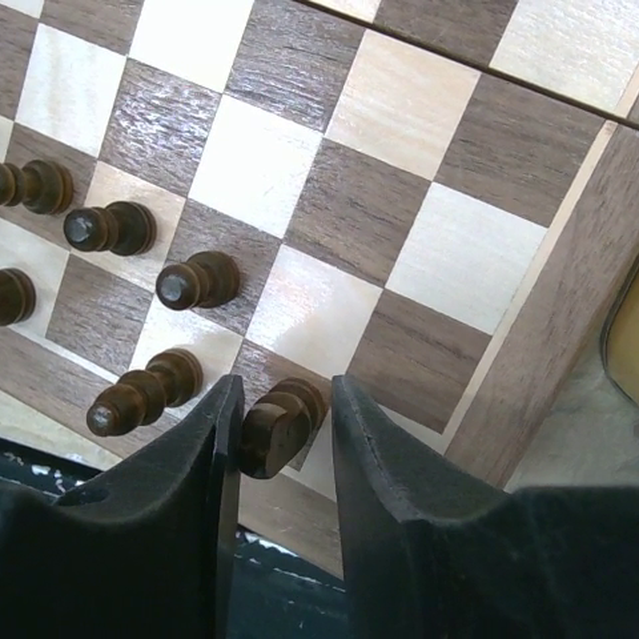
- Which way must you shift to be aligned with the chessboard @ column 429, row 205: left or right?
- Right
- How much farther forward along the tool axis is the chessboard @ column 429, row 205 than the fingertips in inches?
- 1.4 in
